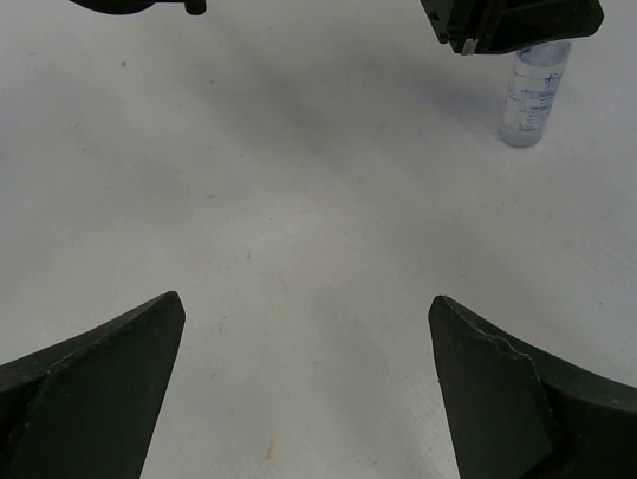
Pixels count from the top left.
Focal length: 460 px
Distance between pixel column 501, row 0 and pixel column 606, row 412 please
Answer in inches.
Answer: 8.5
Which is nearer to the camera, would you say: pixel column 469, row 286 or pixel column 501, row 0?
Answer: pixel column 501, row 0
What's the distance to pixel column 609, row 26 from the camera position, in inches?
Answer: 15.2
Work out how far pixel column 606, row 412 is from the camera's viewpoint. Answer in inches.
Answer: 2.3
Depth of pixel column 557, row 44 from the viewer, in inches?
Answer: 10.7
